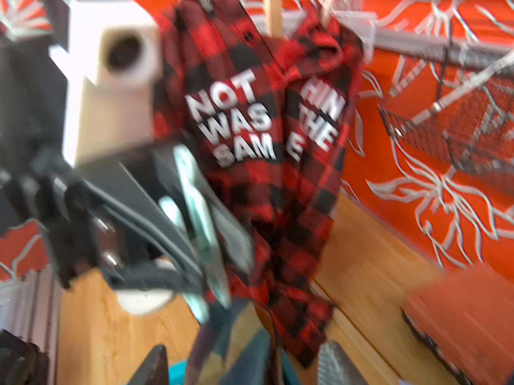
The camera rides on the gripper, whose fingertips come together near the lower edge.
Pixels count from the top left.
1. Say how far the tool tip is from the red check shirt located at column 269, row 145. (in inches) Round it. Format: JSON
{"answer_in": 16}
